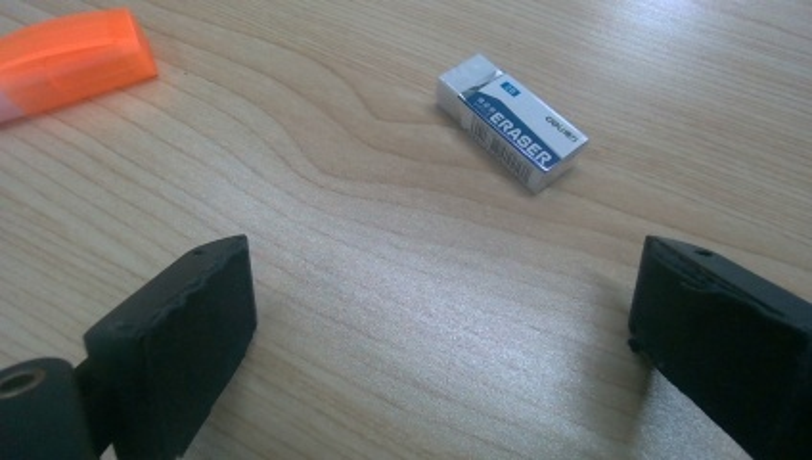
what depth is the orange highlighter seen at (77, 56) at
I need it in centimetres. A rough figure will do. 12 cm.
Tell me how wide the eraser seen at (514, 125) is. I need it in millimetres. 20 mm.
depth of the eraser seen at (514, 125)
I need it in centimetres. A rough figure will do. 11 cm.
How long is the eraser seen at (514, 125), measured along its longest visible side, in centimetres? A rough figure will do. 4 cm.
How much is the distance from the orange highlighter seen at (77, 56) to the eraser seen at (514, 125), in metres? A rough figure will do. 0.13 m.
